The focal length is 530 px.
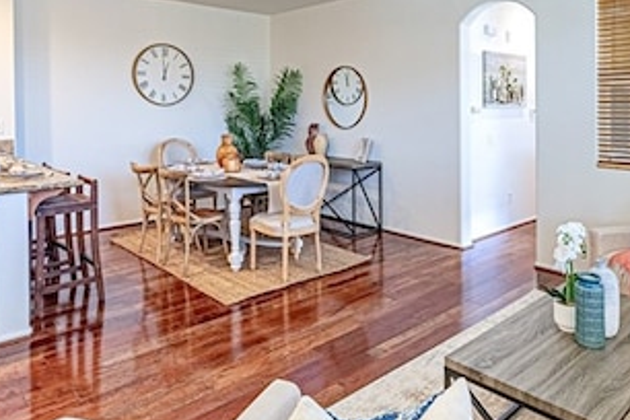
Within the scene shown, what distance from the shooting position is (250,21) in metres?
6.82

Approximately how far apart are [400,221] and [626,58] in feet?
8.94

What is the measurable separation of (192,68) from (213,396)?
4666 mm

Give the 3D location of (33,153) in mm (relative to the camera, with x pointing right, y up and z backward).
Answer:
(-2811, 599, -5449)

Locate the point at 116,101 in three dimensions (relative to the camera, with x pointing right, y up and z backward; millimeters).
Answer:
(-2184, 1222, -5894)

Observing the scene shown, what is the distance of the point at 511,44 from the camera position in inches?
224

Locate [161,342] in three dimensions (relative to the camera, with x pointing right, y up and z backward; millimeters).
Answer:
(-882, -749, -3238)

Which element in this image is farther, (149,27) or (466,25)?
(149,27)

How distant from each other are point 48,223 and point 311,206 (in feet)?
6.52

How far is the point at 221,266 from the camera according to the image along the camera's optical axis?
15.2 ft

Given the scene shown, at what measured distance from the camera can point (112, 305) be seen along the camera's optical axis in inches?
150

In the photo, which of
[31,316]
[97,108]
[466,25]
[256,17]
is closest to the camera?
[31,316]

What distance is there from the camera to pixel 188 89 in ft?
21.0

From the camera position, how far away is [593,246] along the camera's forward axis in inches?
133

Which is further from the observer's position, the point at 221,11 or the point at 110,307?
the point at 221,11

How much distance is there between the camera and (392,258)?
492cm

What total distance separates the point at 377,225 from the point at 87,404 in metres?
3.88

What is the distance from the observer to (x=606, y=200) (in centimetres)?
403

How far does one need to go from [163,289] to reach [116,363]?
1.13 m

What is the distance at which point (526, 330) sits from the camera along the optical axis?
2.24 metres

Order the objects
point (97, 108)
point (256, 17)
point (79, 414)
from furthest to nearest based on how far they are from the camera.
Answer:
point (256, 17) → point (97, 108) → point (79, 414)

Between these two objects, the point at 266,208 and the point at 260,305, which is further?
the point at 266,208

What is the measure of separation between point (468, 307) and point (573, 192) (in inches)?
55.0
